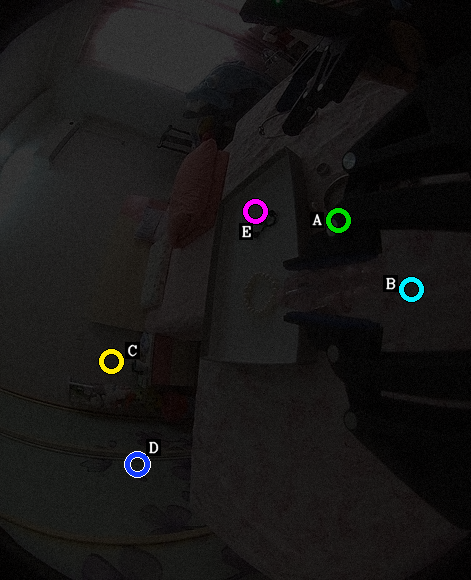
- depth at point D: 95.1 centimeters
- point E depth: 39.5 centimeters
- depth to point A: 6.9 centimeters
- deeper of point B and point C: Point C
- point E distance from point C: 209.9 centimeters
